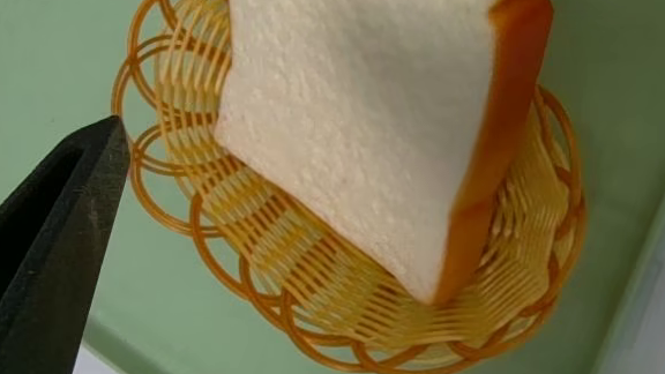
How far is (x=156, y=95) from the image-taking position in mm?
287

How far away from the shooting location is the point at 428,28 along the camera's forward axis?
0.628 ft

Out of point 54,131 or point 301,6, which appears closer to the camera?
point 301,6

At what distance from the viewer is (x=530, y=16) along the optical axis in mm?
182

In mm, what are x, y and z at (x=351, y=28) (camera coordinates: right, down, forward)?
(5, -45, 211)

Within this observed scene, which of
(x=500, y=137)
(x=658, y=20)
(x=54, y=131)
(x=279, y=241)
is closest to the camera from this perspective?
(x=500, y=137)

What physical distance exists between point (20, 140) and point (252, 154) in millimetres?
191

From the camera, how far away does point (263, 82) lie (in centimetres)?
24.8

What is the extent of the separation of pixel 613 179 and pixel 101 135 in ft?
0.586

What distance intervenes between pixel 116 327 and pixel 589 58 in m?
0.246

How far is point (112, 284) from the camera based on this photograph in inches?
14.21

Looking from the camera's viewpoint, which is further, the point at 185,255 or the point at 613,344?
the point at 185,255

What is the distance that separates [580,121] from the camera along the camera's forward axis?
246 millimetres

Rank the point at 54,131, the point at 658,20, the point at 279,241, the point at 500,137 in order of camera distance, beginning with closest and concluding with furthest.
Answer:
the point at 500,137 → the point at 658,20 → the point at 279,241 → the point at 54,131

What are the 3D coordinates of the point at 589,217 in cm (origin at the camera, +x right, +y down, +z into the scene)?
(8.4, 1.0, 24.4)

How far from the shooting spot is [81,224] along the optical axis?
0.102 meters

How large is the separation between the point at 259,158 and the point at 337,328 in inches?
2.67

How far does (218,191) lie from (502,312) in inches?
4.57

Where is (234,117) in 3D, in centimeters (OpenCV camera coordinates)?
(-3.5, -2.5, 26.8)

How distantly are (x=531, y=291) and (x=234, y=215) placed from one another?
4.41 inches

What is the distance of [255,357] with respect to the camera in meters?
0.314

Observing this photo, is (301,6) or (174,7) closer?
(301,6)

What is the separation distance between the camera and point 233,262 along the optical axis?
0.321 metres
